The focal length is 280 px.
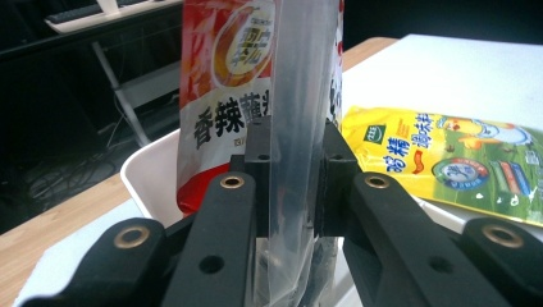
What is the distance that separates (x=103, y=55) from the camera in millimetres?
1297

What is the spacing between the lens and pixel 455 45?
1.708 ft

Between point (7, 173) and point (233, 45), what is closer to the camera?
point (233, 45)

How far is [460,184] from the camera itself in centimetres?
23.7

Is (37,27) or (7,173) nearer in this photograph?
(37,27)

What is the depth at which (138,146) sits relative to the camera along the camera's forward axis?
1.646 metres

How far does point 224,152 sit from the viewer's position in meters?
0.201

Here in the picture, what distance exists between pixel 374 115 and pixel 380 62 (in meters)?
0.226

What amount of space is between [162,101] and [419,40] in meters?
1.746

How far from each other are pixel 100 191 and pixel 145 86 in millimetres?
1321

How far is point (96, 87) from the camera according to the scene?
1484 millimetres

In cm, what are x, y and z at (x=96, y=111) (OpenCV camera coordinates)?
(-98.2, -23.5, 155.0)

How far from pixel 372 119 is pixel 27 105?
1612 millimetres

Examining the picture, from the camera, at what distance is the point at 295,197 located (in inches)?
3.38

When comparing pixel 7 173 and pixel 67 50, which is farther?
pixel 7 173

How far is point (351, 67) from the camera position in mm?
540

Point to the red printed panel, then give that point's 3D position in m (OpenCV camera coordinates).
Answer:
(214, 101), at (-0.037, -0.034, 0.182)

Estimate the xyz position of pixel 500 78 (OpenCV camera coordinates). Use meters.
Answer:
(0.331, -0.109, 0.400)
